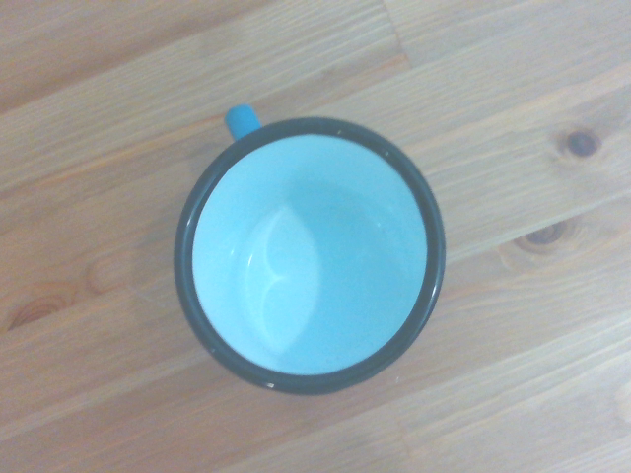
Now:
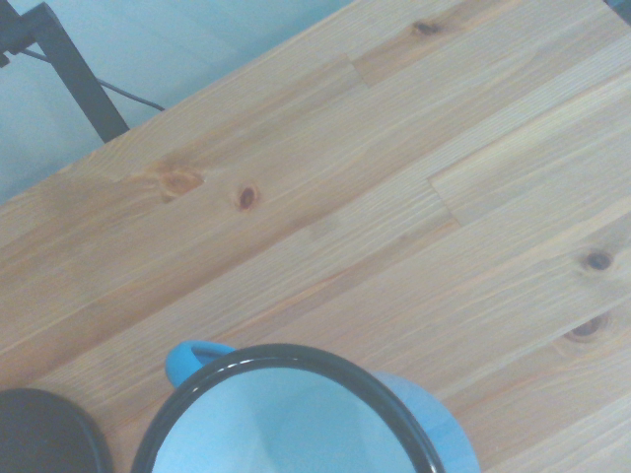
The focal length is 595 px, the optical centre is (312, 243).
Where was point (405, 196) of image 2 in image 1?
[341, 12]
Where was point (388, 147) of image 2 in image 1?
out of view
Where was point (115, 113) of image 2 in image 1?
out of view
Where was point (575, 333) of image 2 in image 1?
[529, 239]
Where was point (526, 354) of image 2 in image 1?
[460, 258]
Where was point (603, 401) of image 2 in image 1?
[546, 332]
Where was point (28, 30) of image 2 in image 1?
out of view
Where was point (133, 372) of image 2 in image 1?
out of view
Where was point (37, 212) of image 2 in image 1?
out of view
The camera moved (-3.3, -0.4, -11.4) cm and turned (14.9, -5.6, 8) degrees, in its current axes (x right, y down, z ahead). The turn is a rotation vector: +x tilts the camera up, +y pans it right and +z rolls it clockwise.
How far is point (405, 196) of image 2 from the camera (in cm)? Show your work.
In image 1: (341, 12)
Lens distortion: small
With the camera's turn undone = (341, 12) rotated by (-14.9, 5.6, -8) degrees = (376, 170)
Disparity in x = 376 - 405 = -29 px
Pixels from centre = 376 - 312 = 64 px
Depth = (focal length * move right - pixels from centre * move ahead) / disparity = (595 * (-3.3) - 64 * (-11.4)) / (-29) = (-1963.5 - (-729.6)) / (-29) = -1233.9 / (-29) = 42.5 cm
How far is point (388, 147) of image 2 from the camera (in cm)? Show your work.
In image 1: out of view, so can't triangulate
Depth by eye ~ 44.5 cm
